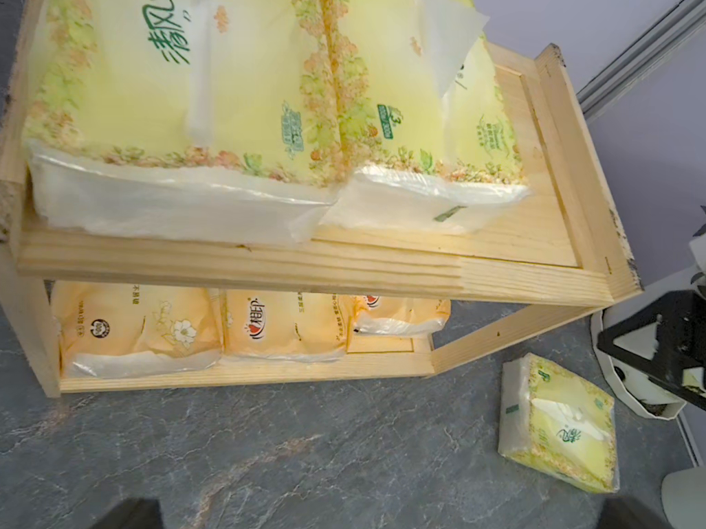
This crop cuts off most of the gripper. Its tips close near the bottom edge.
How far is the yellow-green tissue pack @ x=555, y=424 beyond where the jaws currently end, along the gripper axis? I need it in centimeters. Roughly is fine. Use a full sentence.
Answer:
The fingertips would draw level with the yellow-green tissue pack @ x=555, y=424 after a forward move of 27 centimeters.
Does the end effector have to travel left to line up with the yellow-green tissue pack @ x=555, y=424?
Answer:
No.
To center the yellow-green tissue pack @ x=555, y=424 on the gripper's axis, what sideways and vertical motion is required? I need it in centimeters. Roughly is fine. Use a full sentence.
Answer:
To center the yellow-green tissue pack @ x=555, y=424 on the tool axis, the gripper moves 18 centimeters right and 25 centimeters down.
